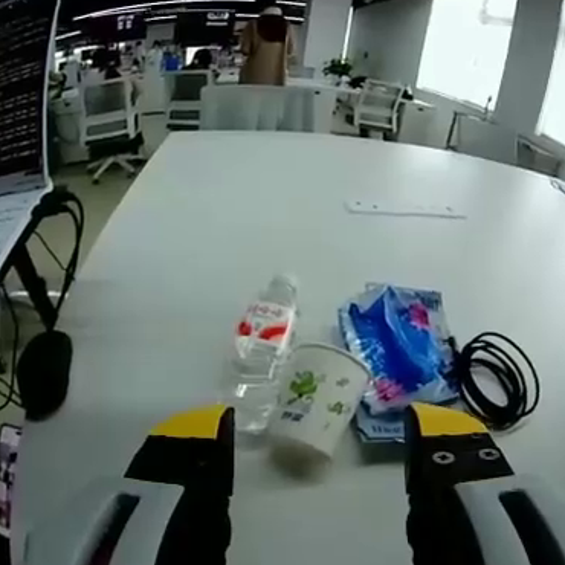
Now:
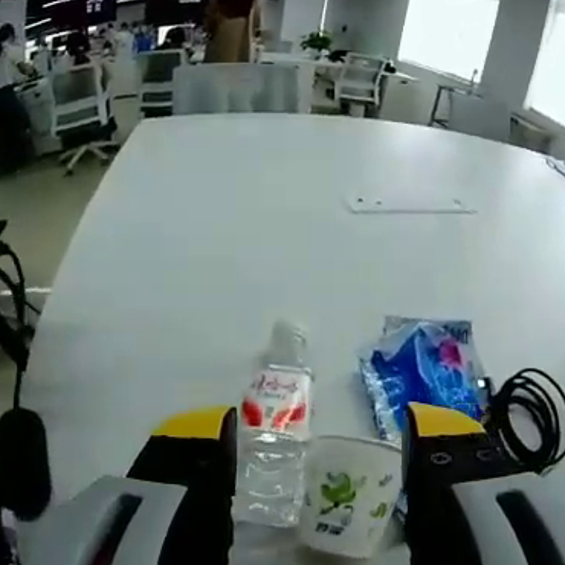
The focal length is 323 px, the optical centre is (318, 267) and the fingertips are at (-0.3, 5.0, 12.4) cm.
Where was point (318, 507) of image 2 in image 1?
[285, 400]
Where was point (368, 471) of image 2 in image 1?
[328, 371]
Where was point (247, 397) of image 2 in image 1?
[243, 318]
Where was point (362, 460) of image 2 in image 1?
[325, 363]
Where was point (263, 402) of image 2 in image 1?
[254, 319]
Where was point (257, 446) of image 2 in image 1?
[244, 351]
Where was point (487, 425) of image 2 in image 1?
[450, 377]
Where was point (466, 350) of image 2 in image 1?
[435, 316]
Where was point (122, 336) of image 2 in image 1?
[147, 290]
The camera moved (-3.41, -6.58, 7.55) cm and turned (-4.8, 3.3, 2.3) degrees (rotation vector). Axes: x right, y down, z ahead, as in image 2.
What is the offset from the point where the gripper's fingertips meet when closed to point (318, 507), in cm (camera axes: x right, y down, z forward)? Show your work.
Match in image 1: (285, 400)
Lens distortion: too large to triangulate
Depth ≈ 15.9 cm
Right of the camera ≈ 0.0 cm
Down from the camera ≈ 14.8 cm
Offset = (right, down, depth) − fingertips = (0.0, 14.8, 15.9) − (-0.3, 5.0, 12.4) = (0.3, 9.8, 3.5) cm
Between the fingers? no
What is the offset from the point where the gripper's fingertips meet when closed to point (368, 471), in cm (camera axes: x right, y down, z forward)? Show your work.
Match in image 1: (328, 371)
Lens distortion: too large to triangulate
Depth ≈ 17.0 cm
Right of the camera ≈ 3.1 cm
Down from the camera ≈ 12.6 cm
Offset = (right, down, depth) − fingertips = (3.1, 12.6, 17.0) − (-0.3, 5.0, 12.4) = (3.4, 7.6, 4.6) cm
Between the fingers? no
